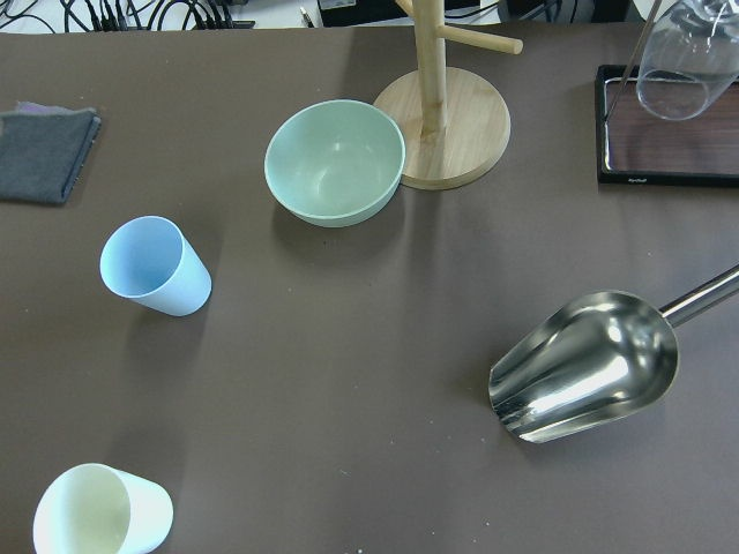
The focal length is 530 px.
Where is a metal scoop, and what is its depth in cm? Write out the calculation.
Pixel: (598, 360)
Edges: (601, 292), (639, 408)
Apparent size = sqrt((639 - 601)**2 + (408 - 292)**2) = 122 px
Physical size ~ 9.2 cm
Distance = focal length * physical size / apparent size = 530 * 9.2 / 122 = 40.0 cm
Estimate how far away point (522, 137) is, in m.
0.54
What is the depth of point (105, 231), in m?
0.57
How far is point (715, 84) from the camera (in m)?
0.46
